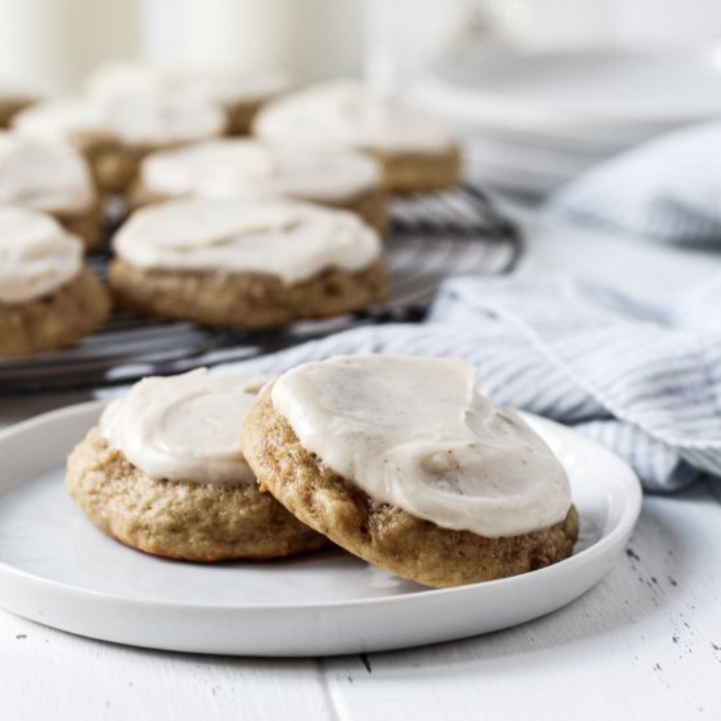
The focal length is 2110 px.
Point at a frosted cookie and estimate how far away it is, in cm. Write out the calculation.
Position in the image: (410, 468)
Opposite edges: (256, 405), (576, 534)
Span in pixels = sqrt((576 - 256)^2 + (534 - 405)^2) = 345 px
Actual span ≈ 6.9 cm
Distance from the camera = focal length * actual span / span in pixels = 2110 * 6.9 / 345 = 42.2 cm
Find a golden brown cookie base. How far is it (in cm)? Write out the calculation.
Position in the image: (383, 519)
Opposite edges: (244, 454), (543, 566)
Span in pixels = sqrt((543 - 244)^2 + (566 - 454)^2) = 319 px
Actual span ≈ 6.3 cm
Distance from the camera = focal length * actual span / span in pixels = 2110 * 6.3 / 319 = 41.7 cm
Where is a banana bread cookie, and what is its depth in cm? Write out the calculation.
Position in the image: (247, 262)
Opposite edges: (113, 262), (383, 268)
Span in pixels = sqrt((383 - 113)^2 + (268 - 262)^2) = 270 px
Actual span ≈ 8.2 cm
Distance from the camera = focal length * actual span / span in pixels = 2110 * 8.2 / 270 = 64.1 cm
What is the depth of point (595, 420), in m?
0.526
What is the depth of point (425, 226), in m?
0.788
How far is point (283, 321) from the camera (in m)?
0.637
